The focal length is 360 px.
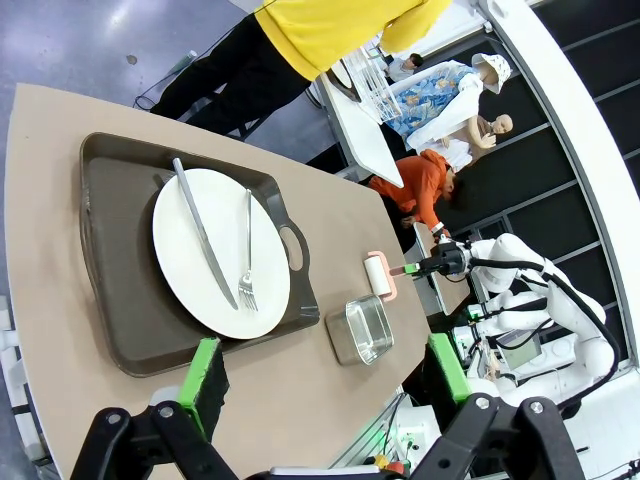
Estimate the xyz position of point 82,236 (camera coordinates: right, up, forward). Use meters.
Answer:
(-0.256, 0.010, 0.335)

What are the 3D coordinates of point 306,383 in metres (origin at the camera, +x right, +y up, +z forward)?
(-0.021, -0.226, 0.565)

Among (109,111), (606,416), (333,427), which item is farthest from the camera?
(606,416)

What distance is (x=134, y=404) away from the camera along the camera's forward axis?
31.6 centimetres

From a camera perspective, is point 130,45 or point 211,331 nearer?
point 211,331

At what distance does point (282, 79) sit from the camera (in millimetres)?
1104

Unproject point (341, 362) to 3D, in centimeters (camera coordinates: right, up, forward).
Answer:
(4.1, -22.0, 65.9)

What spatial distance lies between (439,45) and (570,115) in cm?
196.9

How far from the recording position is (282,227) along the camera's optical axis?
657 mm

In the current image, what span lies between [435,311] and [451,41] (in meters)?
3.84

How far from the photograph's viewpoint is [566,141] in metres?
3.62

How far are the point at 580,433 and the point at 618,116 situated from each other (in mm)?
3695

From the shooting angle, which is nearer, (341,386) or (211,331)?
(211,331)

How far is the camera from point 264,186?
0.65 m

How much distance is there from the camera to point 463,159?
2.99 m

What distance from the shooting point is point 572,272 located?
12.598ft

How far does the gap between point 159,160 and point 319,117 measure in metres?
3.21

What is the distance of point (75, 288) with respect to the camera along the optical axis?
310 mm

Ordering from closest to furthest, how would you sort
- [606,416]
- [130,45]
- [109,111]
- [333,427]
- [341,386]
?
[109,111]
[333,427]
[341,386]
[130,45]
[606,416]

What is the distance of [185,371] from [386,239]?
0.88 meters

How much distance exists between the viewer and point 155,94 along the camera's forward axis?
162.2 centimetres

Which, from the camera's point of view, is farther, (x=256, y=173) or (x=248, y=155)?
(x=248, y=155)

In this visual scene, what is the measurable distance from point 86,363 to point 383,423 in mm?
929
